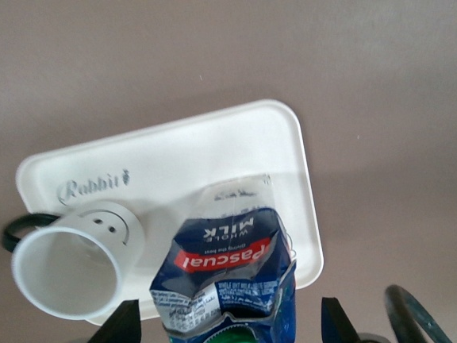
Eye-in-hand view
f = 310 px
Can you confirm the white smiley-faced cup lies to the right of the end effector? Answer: nope
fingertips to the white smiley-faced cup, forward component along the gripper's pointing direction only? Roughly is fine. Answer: 16 centimetres
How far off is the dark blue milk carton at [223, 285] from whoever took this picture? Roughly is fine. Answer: 15 centimetres
